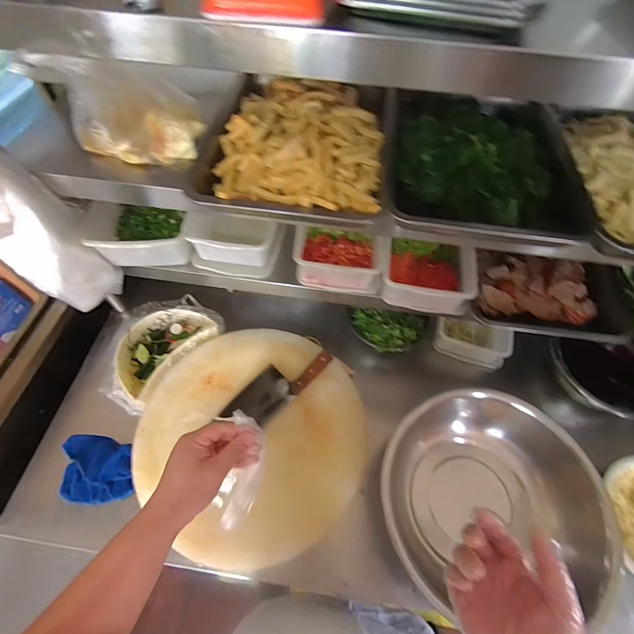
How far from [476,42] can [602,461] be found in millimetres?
926

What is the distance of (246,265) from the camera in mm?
766

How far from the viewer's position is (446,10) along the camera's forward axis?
35.5 centimetres

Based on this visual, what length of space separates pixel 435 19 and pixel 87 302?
0.73m

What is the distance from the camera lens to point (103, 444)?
0.75m

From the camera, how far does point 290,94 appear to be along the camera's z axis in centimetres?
58.1

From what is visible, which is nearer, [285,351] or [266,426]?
[266,426]

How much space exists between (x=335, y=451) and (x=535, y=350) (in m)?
0.62

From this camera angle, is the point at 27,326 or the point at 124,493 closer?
the point at 124,493

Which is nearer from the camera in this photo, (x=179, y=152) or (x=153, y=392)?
(x=179, y=152)

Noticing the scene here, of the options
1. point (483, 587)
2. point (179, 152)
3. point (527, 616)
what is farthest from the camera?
point (179, 152)

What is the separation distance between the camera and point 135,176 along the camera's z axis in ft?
2.07

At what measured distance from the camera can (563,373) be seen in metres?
0.78

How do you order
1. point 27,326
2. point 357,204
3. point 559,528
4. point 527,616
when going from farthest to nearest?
point 27,326 > point 559,528 > point 357,204 > point 527,616

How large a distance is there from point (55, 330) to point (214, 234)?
0.44m

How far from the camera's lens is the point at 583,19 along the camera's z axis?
20.44 inches

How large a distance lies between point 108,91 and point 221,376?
54.4cm

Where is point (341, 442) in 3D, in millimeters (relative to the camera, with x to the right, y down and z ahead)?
(51, 258, 699)

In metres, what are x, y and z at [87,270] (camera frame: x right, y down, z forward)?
(-0.453, -0.093, 0.672)

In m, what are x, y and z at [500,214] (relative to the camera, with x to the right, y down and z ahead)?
(0.255, -0.142, 0.472)

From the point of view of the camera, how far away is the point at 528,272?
679mm

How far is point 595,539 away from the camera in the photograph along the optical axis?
624 millimetres

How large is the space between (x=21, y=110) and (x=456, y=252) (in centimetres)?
232.4
